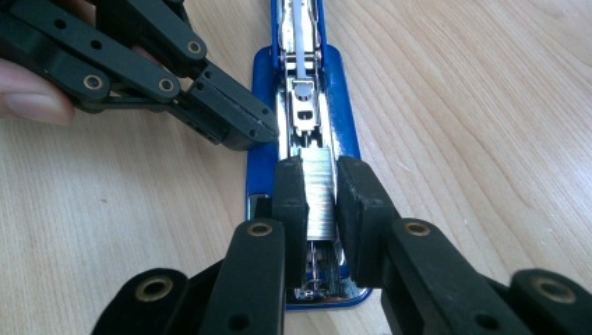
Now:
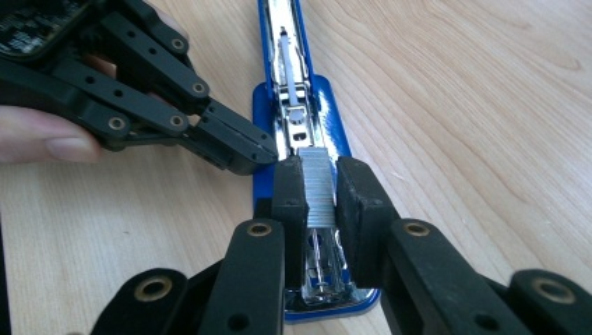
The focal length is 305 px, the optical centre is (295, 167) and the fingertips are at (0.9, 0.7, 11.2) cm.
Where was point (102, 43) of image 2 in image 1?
out of view
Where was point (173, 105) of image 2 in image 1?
[163, 64]
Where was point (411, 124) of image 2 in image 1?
[422, 112]
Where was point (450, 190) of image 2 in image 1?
[455, 187]
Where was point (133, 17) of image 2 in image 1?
out of view
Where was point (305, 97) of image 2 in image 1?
[314, 69]
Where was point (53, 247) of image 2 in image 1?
[20, 210]
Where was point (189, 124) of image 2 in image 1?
[180, 90]
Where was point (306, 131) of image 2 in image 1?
[313, 110]
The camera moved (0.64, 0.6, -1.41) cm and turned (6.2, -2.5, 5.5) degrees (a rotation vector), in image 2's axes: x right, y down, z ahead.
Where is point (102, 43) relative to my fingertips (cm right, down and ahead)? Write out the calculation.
In image 1: out of view, so can't triangulate
Depth by eye ≈ 12.5 cm
Right of the camera = (x − centre x) × depth ÷ focal length = (102 − 295) × 12.5 ÷ 305 = -7.9 cm
Down from the camera = (y − centre y) × depth ÷ focal length = (43 − 167) × 12.5 ÷ 305 = -5.1 cm
Offset = (right, down, depth) − fingertips = (-7.9, -5.1, 12.5) − (0.9, 0.7, 11.2) = (-8.8, -5.8, 1.3) cm
Between the fingers? no
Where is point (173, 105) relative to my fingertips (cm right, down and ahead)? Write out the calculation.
In image 1: (163, 64)
Lens distortion: small
Corrected for the turn = (163, 64) rotated by (-6.2, 2.5, -5.5) degrees = (175, 113)
Disparity in y = 113 − 105 = 8 px, too small to triangulate
Depth by eye ≈ 14.3 cm
Right of the camera = (x − centre x) × depth ÷ focal length = (173 − 295) × 14.3 ÷ 305 = -5.7 cm
Down from the camera = (y − centre y) × depth ÷ focal length = (105 − 167) × 14.3 ÷ 305 = -2.9 cm
Offset = (right, down, depth) − fingertips = (-5.7, -2.9, 14.3) − (0.9, 0.7, 11.2) = (-6.6, -3.6, 3.1) cm
Between the fingers? no
